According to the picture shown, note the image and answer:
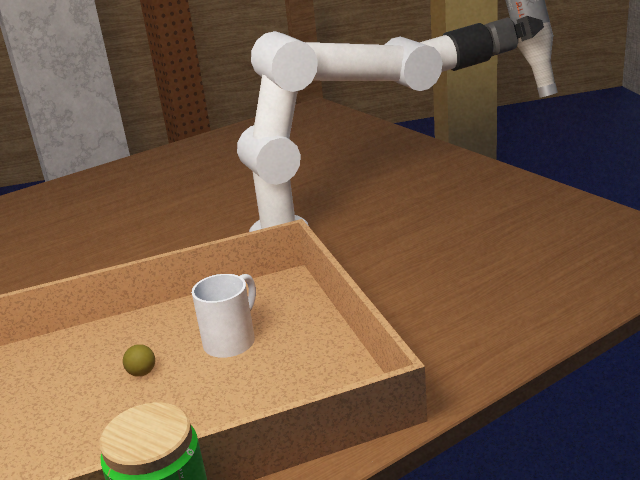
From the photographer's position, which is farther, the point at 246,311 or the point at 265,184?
the point at 265,184

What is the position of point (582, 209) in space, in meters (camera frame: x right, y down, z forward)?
(0.422, -0.049, 1.258)

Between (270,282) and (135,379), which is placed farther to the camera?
(270,282)

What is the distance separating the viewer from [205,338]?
0.992 m

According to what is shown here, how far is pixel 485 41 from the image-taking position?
4.112 ft

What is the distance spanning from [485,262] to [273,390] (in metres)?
0.395

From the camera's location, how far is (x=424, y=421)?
0.855m

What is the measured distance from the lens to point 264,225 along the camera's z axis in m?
1.214

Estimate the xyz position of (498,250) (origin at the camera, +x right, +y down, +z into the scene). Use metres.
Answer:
(0.267, 0.016, 1.169)

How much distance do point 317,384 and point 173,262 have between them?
306mm

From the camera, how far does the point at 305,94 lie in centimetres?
306.4

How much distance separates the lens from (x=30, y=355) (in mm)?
1042

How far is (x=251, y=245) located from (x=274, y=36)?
0.992 feet

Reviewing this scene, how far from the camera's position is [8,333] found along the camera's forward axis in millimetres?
1066

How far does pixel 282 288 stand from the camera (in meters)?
1.129

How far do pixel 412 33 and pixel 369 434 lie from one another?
318.6 cm
